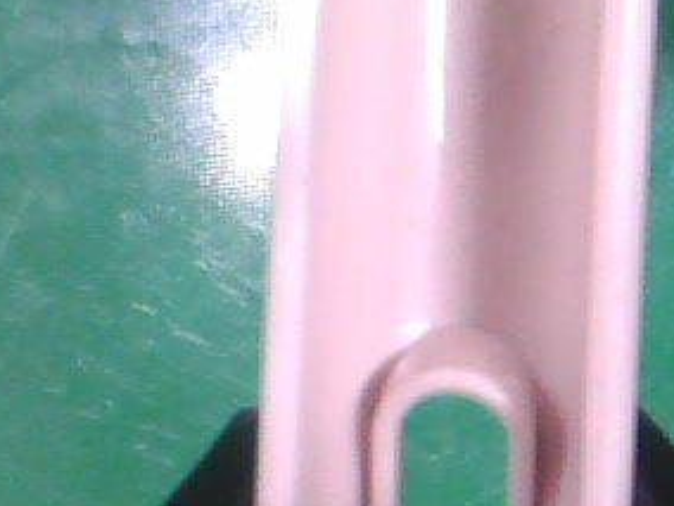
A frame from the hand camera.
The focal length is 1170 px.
For point <615, 302> and point <1, 138>, whose distance to the camera is larger?
point <1, 138>
Estimate the distance between the camera and point <295, 407>. Measure in mm.
101
Estimate depth: point <179, 193>. Measure in mm.
223
Say whether point <423, 193> sits closer to the lens than point <672, 229> does.
yes
From point <423, 193>, how far is point <62, 169>, in mm?
124
